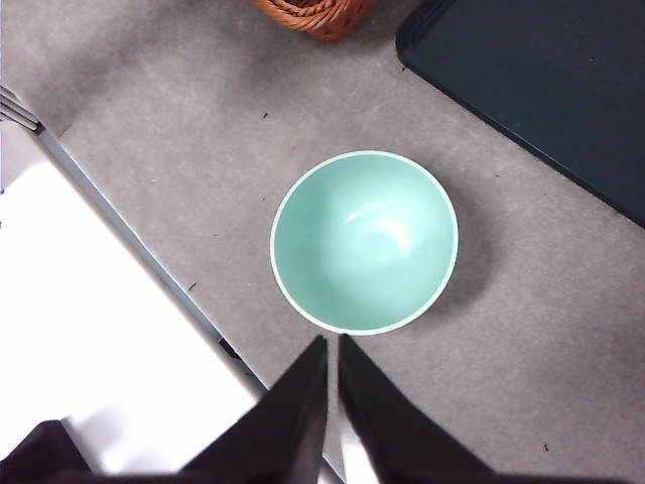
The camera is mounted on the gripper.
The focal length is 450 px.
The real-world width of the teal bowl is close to 115 millimetres.
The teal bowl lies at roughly 333 millimetres from the camera.
